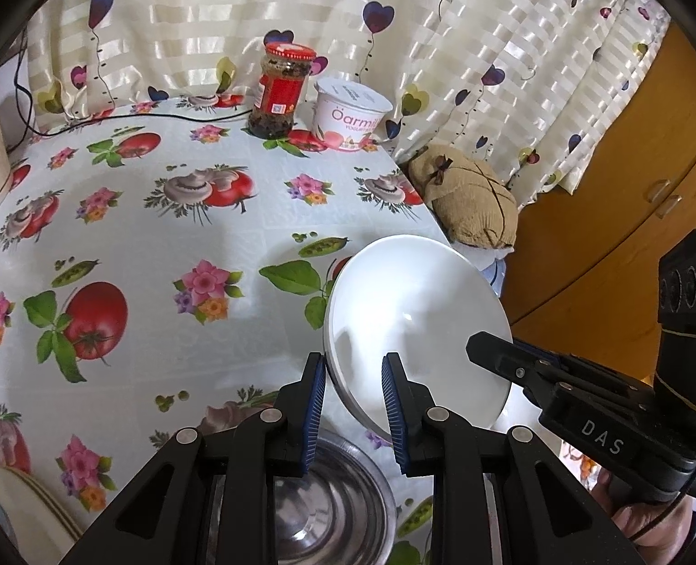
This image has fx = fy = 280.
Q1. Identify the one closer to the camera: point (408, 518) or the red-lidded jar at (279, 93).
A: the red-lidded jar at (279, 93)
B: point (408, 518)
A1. B

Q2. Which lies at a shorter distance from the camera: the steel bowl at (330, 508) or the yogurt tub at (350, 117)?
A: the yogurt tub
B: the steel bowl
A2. B

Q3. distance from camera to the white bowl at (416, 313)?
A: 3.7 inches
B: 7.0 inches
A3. B

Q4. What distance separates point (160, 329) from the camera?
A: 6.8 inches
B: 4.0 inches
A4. A

